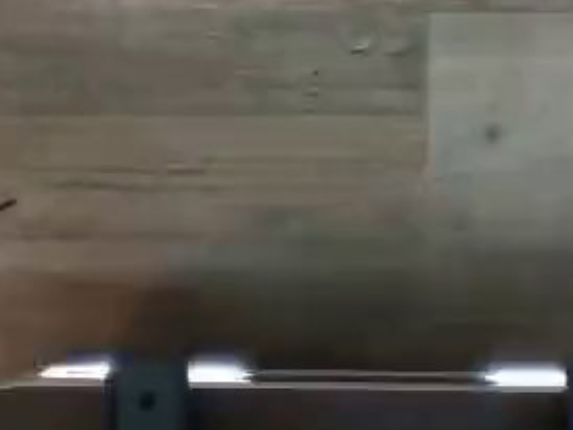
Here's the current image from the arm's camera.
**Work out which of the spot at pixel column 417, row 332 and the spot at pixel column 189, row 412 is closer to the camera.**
spot at pixel column 189, row 412

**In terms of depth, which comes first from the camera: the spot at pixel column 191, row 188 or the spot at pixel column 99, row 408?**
spot at pixel column 99, row 408

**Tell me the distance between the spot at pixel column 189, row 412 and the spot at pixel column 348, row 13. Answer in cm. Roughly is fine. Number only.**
43

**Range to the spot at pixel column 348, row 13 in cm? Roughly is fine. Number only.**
99

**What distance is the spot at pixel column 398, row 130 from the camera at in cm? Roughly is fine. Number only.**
99

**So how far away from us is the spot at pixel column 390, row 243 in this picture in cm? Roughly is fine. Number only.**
99

